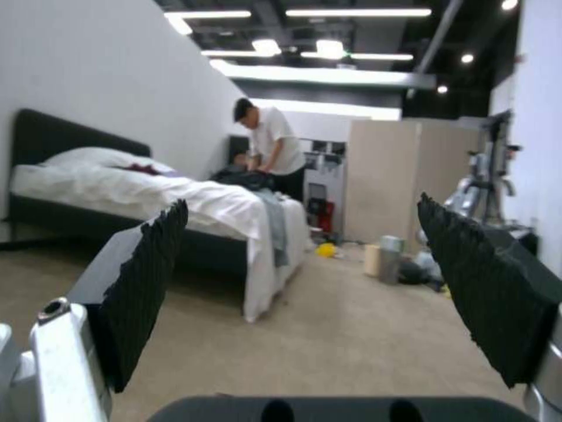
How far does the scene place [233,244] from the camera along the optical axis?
1708mm

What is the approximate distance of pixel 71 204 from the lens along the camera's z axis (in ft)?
6.683

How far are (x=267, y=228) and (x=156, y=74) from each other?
285.0 cm

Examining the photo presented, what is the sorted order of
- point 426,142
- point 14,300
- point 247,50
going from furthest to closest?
point 247,50 > point 426,142 > point 14,300

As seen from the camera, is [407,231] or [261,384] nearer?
[261,384]

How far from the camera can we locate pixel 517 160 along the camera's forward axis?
355.7cm

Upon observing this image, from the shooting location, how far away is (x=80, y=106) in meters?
2.689

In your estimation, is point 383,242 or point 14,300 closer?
point 14,300

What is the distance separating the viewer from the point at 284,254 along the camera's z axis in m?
1.961

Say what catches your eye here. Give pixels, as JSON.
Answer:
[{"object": "bed", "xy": [175, 199]}]

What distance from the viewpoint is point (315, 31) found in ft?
24.963

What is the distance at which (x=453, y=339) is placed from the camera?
1797 mm

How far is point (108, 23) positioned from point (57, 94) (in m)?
0.816

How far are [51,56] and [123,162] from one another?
86.7 centimetres

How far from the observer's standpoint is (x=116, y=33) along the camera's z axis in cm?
300.2

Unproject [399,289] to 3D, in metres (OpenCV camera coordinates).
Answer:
(1.151, 0.580, 2.769)

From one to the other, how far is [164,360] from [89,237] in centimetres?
130.1

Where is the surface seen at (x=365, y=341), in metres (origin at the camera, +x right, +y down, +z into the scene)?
(0.469, 0.552, 1.597)
